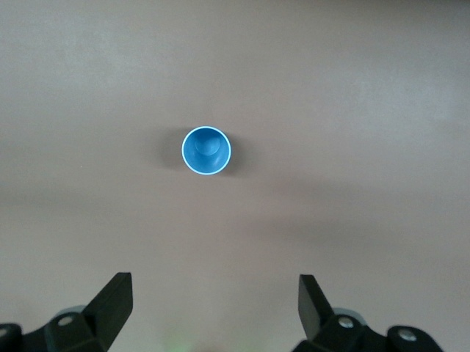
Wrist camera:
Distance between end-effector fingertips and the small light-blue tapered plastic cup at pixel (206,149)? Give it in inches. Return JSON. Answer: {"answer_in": 16.2}
